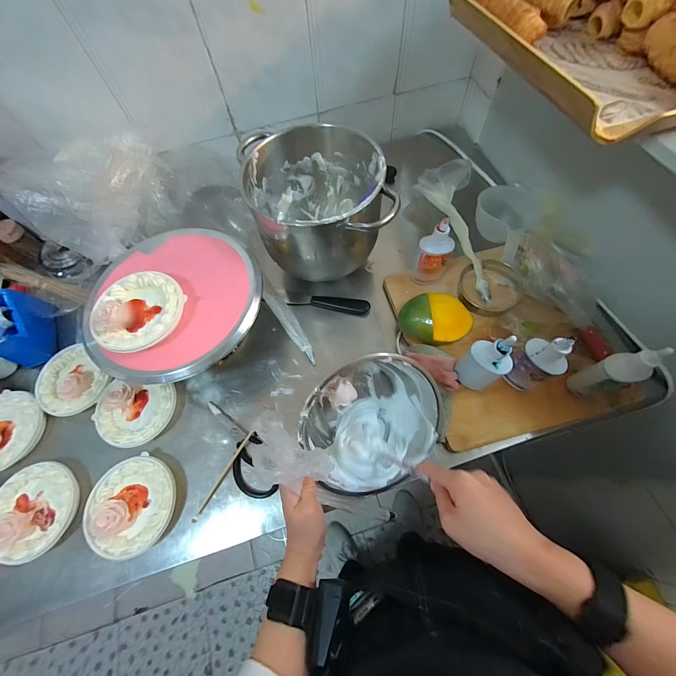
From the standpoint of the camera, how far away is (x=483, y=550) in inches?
10.80

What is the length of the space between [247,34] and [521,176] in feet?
2.048

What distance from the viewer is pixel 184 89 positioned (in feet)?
1.983

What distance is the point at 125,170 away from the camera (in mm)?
474

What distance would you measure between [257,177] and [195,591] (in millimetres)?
1321

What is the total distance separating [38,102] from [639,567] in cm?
155.1

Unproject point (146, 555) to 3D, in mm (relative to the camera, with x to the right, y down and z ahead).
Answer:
(-292, 332, 456)

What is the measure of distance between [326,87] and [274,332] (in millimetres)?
564

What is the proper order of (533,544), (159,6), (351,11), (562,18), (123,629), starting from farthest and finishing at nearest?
(123,629)
(351,11)
(159,6)
(562,18)
(533,544)

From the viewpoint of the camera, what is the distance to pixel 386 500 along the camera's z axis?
1133 mm

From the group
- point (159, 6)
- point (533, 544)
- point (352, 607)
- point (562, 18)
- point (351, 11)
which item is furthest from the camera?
point (351, 11)

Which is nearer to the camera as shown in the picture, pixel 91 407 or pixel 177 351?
pixel 177 351

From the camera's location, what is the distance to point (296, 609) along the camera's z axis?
13.02 inches

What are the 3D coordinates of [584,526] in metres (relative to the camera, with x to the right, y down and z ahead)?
(0.692, 0.530, 0.839)

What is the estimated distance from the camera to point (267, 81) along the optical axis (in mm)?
634

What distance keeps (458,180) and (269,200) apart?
0.409m

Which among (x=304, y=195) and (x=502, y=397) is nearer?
(x=502, y=397)

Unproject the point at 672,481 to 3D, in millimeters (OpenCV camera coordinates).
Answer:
(648, 279, 580)

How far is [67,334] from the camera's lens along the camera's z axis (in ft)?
2.004

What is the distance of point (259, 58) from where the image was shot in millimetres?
598

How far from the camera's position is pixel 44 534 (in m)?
0.451

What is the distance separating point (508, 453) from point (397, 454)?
0.884 m

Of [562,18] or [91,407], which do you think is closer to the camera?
[562,18]
